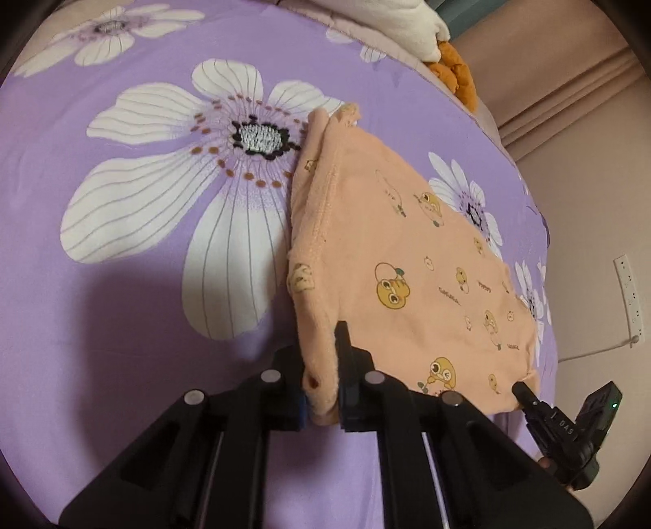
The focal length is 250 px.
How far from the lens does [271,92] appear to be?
179 millimetres

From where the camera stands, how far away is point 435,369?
6.01 inches

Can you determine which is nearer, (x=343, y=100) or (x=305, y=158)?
(x=305, y=158)

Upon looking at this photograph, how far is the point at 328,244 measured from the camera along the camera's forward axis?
136mm

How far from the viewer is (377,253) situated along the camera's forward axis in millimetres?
159

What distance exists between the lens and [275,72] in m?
0.20

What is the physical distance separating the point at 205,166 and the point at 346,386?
0.13 metres

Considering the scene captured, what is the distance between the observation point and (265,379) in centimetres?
7.5

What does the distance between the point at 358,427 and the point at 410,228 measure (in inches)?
6.37

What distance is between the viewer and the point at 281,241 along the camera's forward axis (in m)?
0.13

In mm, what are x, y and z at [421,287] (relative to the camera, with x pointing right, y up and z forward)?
(69, -15, 172)

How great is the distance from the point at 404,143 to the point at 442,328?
0.23 meters

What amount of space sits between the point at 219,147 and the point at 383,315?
142 mm

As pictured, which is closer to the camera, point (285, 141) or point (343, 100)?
point (285, 141)

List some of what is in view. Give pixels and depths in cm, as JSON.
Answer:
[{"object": "purple flowered sheet", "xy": [134, 285], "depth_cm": 8.2}, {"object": "small peach garment", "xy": [407, 260], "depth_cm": 17.4}]

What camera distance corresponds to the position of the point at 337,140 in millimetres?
157

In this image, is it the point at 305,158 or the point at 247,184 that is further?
the point at 305,158

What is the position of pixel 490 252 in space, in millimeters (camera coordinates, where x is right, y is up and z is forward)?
(218, 19, 281)
